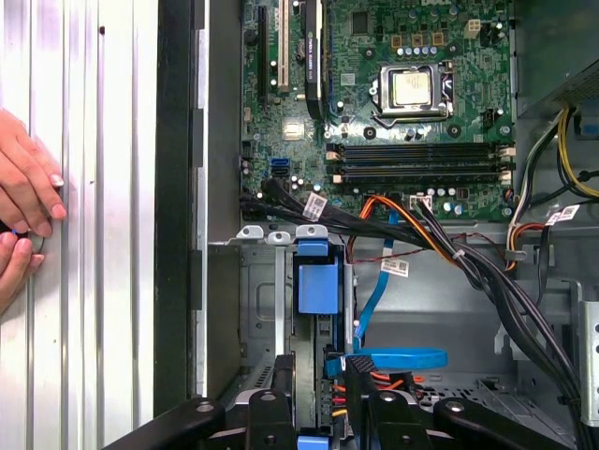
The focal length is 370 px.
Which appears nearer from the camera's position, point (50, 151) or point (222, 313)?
point (222, 313)

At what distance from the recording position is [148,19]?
15.51 inches

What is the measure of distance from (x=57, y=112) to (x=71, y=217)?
0.117 meters

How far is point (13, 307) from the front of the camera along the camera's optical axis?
1.303 ft

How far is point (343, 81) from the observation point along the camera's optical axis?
347mm

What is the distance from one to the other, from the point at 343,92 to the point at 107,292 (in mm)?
313

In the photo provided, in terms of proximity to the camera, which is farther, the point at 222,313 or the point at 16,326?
the point at 16,326

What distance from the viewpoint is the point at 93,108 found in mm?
397

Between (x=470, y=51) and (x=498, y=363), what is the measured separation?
0.287 meters

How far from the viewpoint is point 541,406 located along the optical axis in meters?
0.289

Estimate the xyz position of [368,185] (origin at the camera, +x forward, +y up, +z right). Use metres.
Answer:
(0.338, 0.041, 0.064)

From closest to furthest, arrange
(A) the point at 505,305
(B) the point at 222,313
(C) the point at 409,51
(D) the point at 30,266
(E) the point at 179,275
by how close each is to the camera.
(E) the point at 179,275
(A) the point at 505,305
(B) the point at 222,313
(C) the point at 409,51
(D) the point at 30,266

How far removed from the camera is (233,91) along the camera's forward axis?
0.323 meters

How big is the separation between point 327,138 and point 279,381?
0.854ft

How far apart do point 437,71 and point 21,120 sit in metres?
0.439

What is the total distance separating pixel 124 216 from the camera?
15.26 inches

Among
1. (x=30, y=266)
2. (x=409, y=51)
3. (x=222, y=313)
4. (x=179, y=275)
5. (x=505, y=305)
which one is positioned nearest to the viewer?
(x=179, y=275)

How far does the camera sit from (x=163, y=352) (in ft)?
0.632

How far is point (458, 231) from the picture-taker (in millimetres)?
337

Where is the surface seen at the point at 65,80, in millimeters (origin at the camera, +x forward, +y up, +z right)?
(402, 165, -254)

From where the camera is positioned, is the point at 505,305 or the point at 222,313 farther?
the point at 222,313

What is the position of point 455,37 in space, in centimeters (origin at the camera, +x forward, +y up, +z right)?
(33.6, 17.6, 14.4)

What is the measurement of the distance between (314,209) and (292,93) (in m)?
0.138
